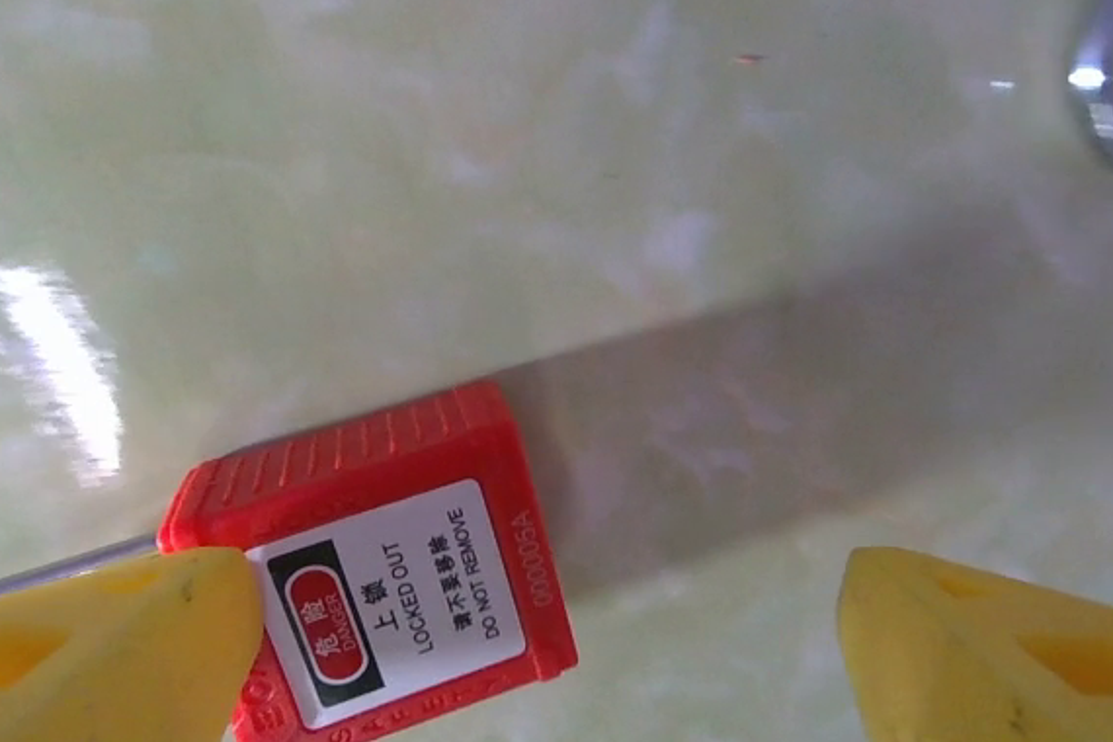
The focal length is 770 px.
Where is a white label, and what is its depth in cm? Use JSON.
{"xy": [387, 600], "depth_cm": 9.7}
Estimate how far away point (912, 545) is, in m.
0.14
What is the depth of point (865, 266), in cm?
12.3
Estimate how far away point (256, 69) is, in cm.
9.8
